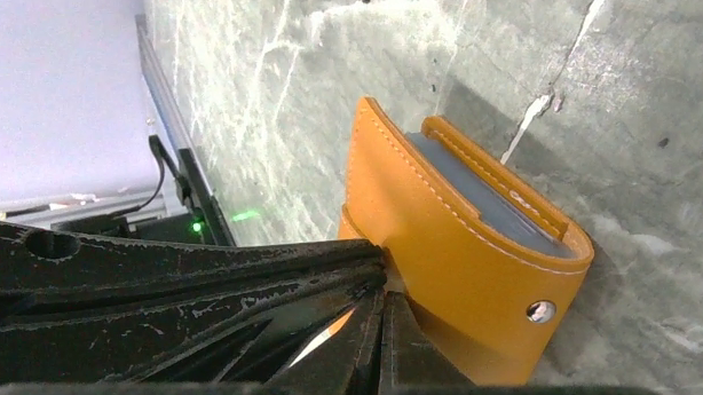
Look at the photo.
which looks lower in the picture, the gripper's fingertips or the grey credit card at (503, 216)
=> the gripper's fingertips
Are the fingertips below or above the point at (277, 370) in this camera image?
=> above
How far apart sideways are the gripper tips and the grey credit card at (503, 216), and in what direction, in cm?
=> 2.9 right
